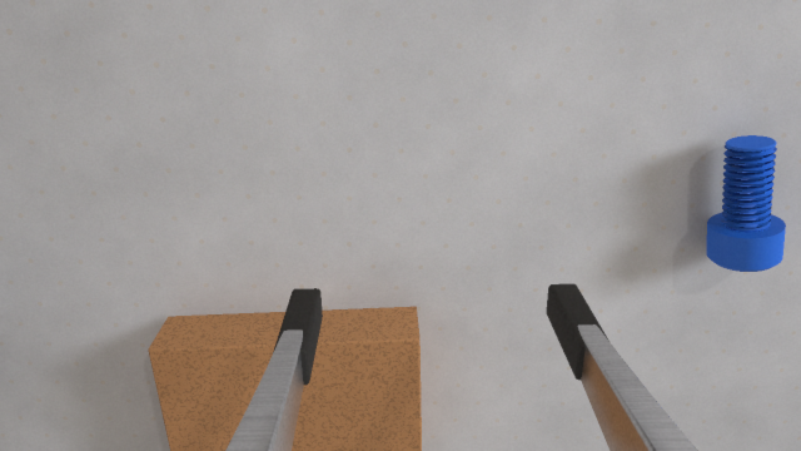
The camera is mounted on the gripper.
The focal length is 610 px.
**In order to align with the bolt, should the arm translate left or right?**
Hmm, right.

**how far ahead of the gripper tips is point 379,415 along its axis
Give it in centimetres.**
7.3 cm from the fingertips.

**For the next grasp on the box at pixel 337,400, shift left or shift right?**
Hmm, left.

